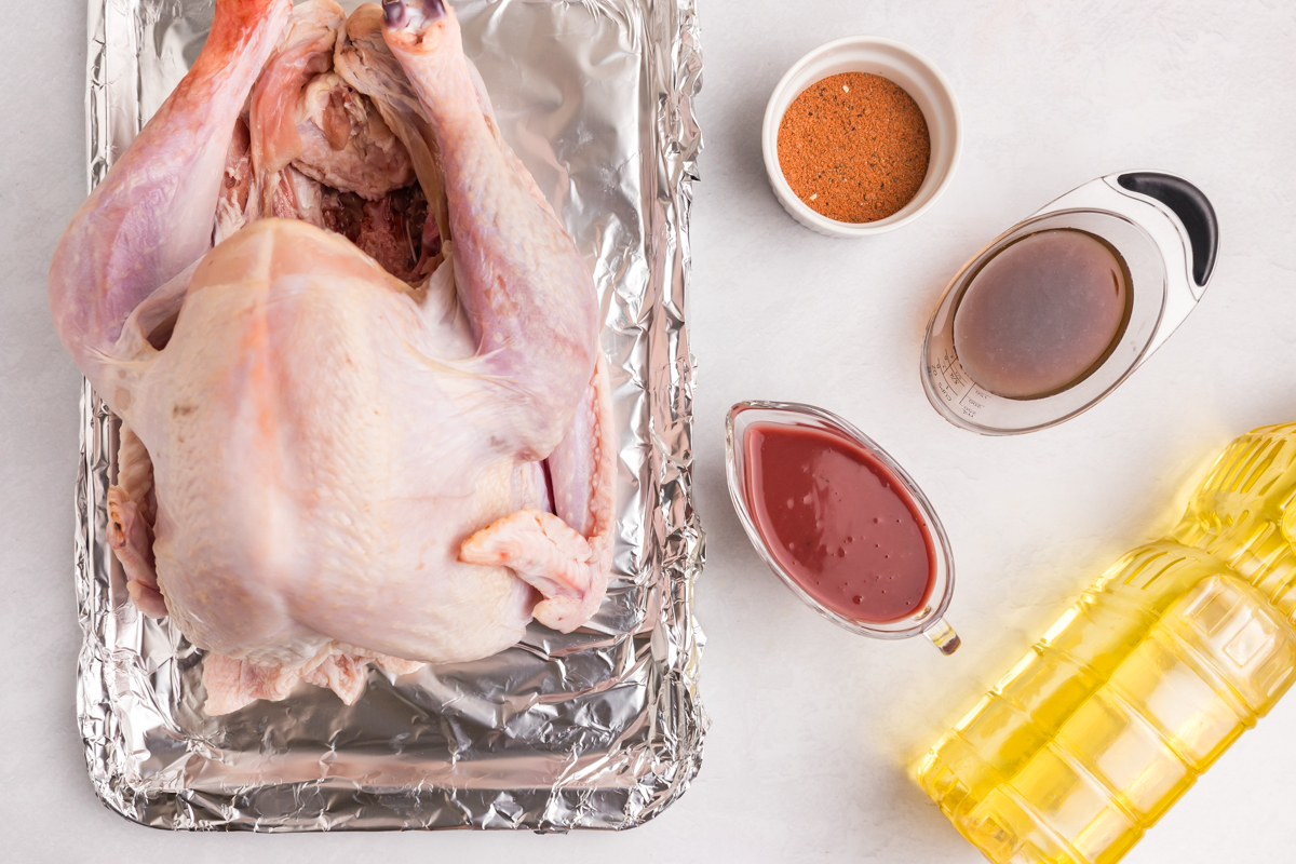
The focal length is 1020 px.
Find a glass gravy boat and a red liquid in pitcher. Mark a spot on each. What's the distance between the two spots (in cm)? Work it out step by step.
Glass gravy boat: at (906, 489), depth ≈ 45.4 cm
Red liquid in pitcher: at (837, 521), depth ≈ 45.1 cm
Offset across the image ≈ 3.4 cm
Depth offset = 45.4 - 45.1 = 0.3 cm
Straight-line distance = √(offset across the image² + depth offset²) = √(3.4² + 0.3²) = 3.4 cm
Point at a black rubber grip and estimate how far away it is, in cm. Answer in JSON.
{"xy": [1186, 214], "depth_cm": 46.6}
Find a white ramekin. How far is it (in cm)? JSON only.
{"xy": [895, 72], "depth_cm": 46.3}
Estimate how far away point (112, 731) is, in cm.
46.1
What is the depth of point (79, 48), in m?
0.472
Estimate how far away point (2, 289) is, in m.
0.472
